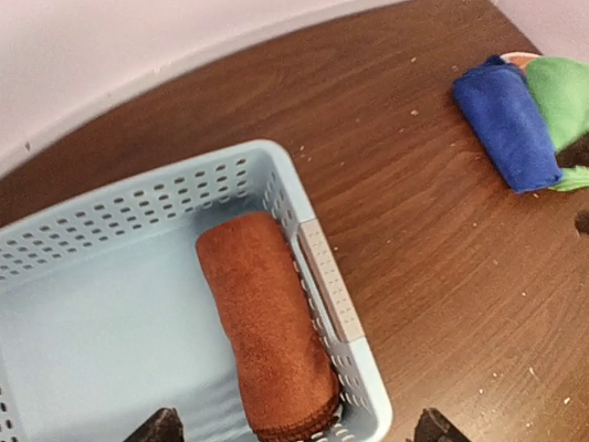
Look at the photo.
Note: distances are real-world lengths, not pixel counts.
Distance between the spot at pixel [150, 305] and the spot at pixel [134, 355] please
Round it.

about 4cm

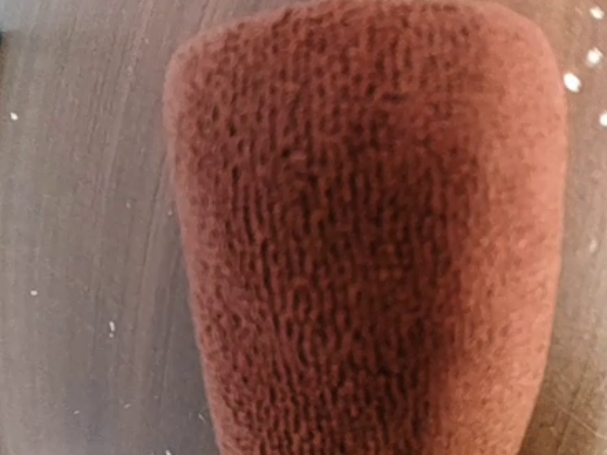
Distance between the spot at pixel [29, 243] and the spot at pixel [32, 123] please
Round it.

about 5cm

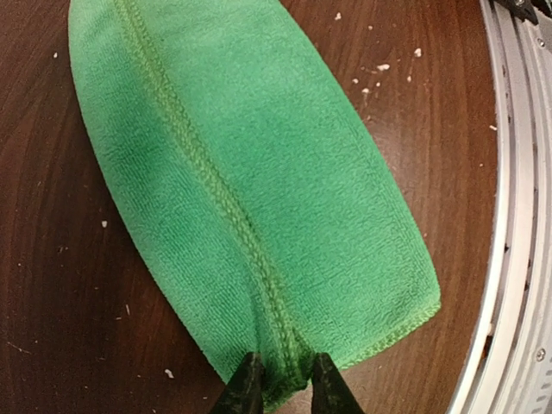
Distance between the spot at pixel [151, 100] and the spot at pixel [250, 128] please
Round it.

about 4cm

